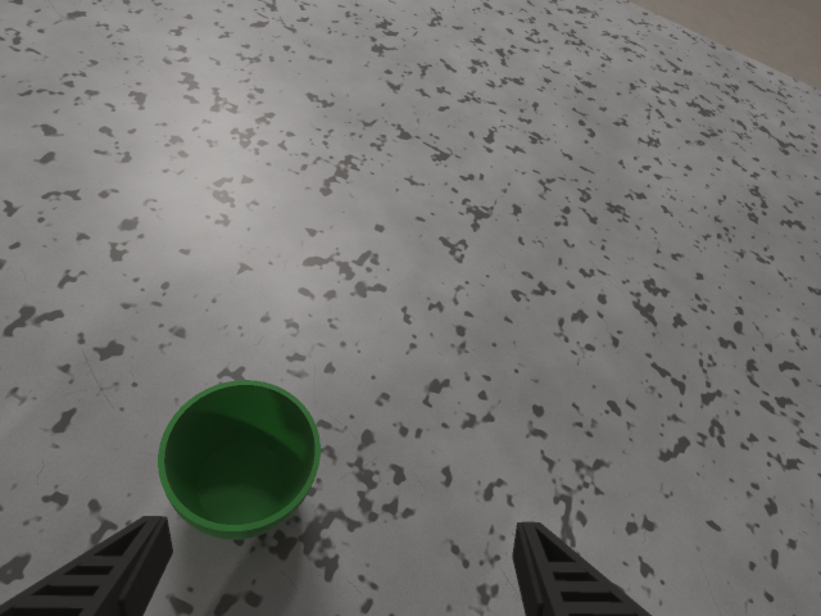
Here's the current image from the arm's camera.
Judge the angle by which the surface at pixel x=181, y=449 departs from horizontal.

79 degrees

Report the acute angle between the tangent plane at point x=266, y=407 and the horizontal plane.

82 degrees

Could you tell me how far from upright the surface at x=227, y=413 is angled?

13 degrees

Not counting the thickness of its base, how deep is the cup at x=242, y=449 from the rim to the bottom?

3.5 cm

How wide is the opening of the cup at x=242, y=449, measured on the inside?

4.8 cm

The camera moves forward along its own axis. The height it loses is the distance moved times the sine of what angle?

53 degrees

